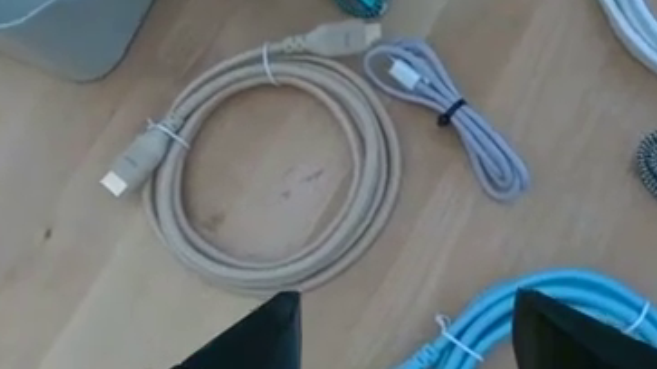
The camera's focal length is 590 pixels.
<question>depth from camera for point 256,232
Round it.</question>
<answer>Around 33cm</answer>
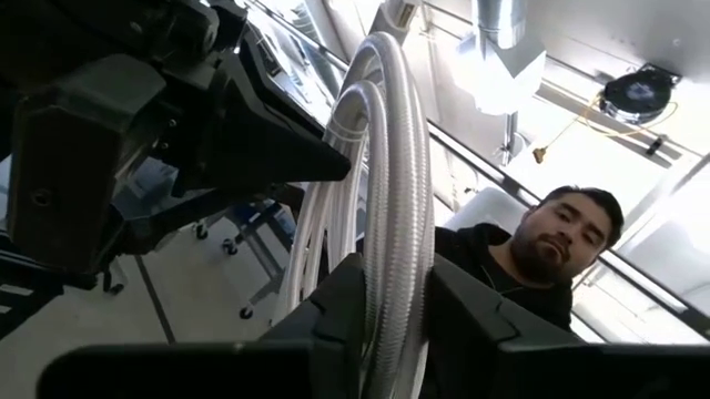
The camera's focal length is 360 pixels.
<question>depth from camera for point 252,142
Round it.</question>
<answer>Around 15cm</answer>
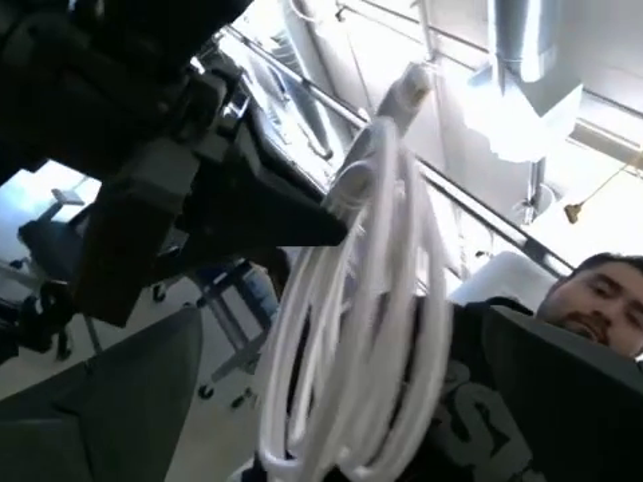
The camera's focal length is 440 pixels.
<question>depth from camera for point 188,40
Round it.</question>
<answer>Around 16cm</answer>
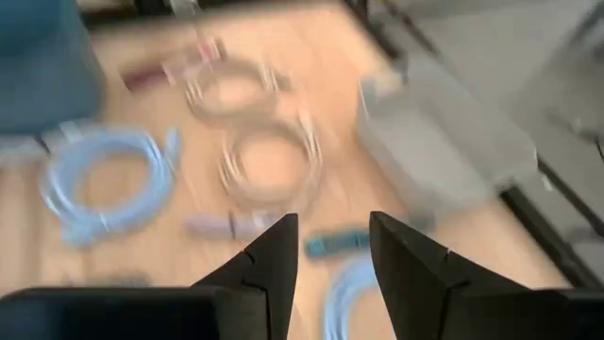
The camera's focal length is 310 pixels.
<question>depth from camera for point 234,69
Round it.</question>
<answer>Around 50cm</answer>
